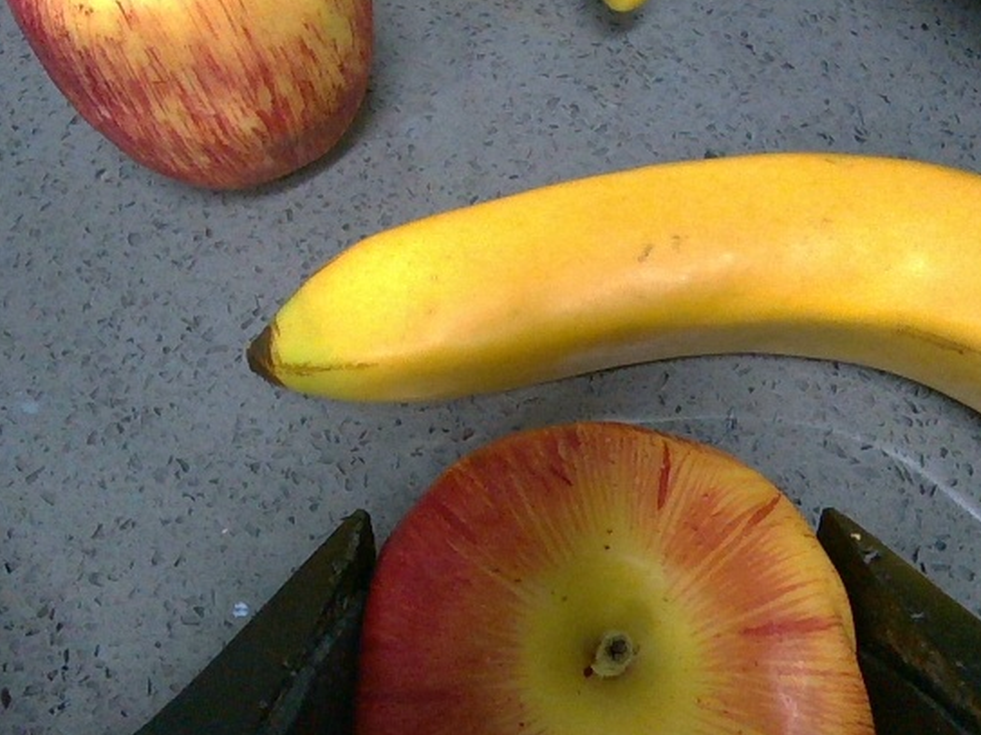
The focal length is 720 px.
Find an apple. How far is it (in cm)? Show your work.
Location: (607, 614)
Edges: (365, 609), (848, 609)
Size in pixels = 848 - 365 = 483 px
Actual size ~ 5.2 cm
Distance = focal length * actual size / size in pixels = 720 * 5.2 / 483 = 7.8 cm
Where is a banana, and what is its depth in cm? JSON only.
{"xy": [940, 277], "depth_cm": 12.5}
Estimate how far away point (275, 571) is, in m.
0.14
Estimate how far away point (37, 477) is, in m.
0.15
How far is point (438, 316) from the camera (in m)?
0.13
